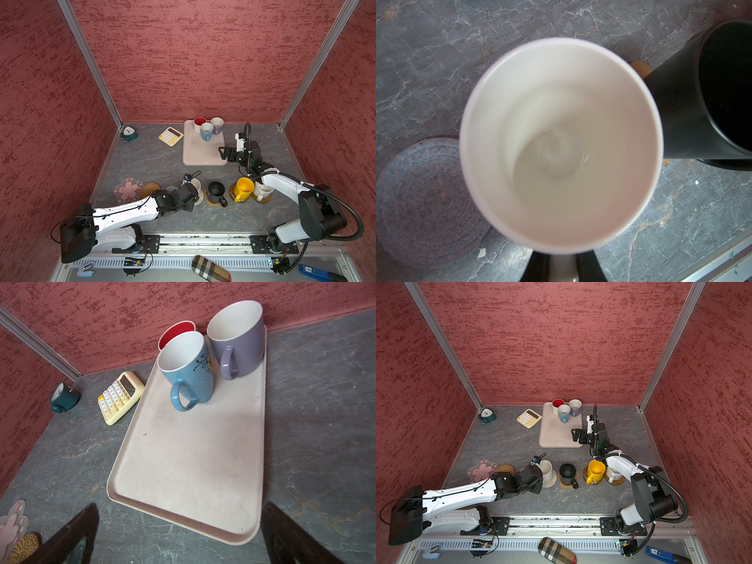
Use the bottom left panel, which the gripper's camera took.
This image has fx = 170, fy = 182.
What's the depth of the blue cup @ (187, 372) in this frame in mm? In camera coordinates, the blue cup @ (187, 372) has a depth of 247 millimetres.
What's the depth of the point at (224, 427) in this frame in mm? In camera coordinates, the point at (224, 427) has a depth of 284 millimetres.
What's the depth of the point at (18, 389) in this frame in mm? In camera coordinates, the point at (18, 389) has a depth of 543 millimetres.
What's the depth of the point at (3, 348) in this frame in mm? In camera coordinates, the point at (3, 348) has a depth of 507 millimetres.
